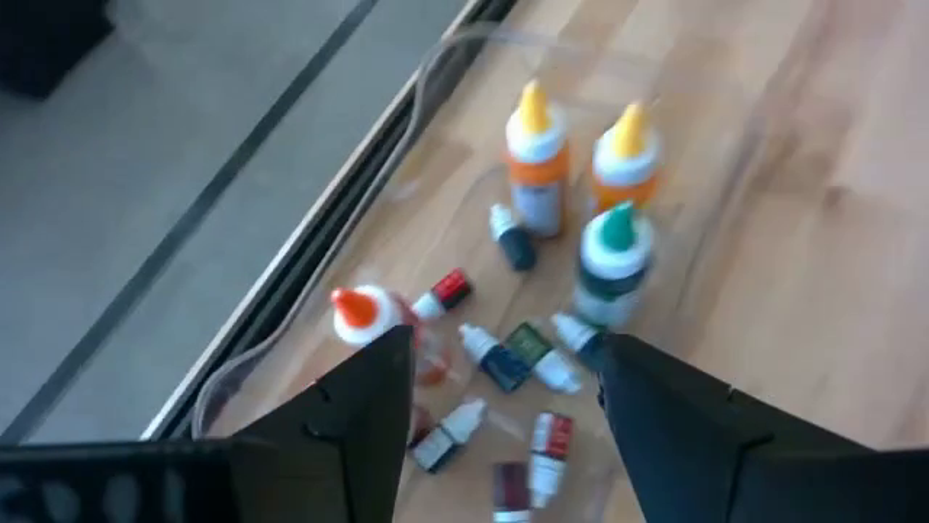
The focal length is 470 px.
[request] If someone wants to set a spoon beside the yellow cap @ [630, 128] on the same side as the gripper, which side, right or left, in the camera's view should they use?
[reply] left
[request] To hold on to the yellow cap @ [630, 128] with a single half-width crop, which side should I cut away, right or left?
[reply] left
